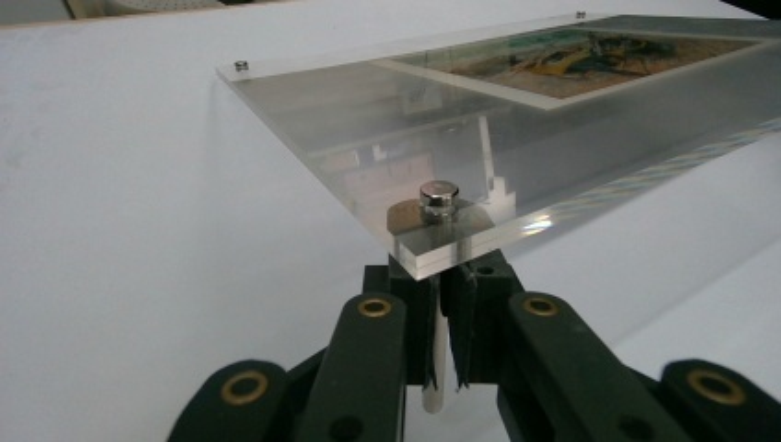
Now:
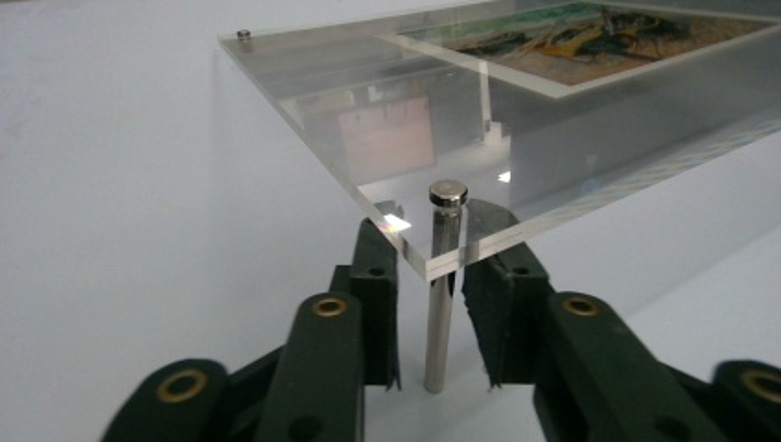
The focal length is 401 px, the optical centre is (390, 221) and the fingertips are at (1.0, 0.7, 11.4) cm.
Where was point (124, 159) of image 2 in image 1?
[121, 189]
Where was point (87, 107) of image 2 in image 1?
[86, 137]
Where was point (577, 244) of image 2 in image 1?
[569, 270]
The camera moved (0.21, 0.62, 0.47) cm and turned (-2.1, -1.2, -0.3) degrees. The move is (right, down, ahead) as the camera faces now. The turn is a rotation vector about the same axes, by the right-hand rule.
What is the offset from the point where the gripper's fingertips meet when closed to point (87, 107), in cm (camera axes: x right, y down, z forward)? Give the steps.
Match in image 1: (86, 137)
Lens distortion: small
Corrected for the turn = (86, 137) rotated by (2.1, 1.2, 0.3) degrees = (97, 121)
Disparity in y = 121 - 107 = 14 px
Pixels from centre = 121 - 221 = -100 px
Depth = (focal length × move down - pixels from centre × move ahead) / disparity = (401 × 0.62 - (-100) × 0.47) / 14 = (248.62 - (-47)) / 14 = 295.62 / 14 = 21.1 cm
Right of the camera ≈ -16.1 cm
Down from the camera ≈ -6.1 cm
From the fingertips = (right, down, depth) - fingertips = (-16.1, -6.1, 21.1) - (1.0, 0.7, 11.4) = (-17.1, -6.8, 9.7) cm
Between the fingers? no
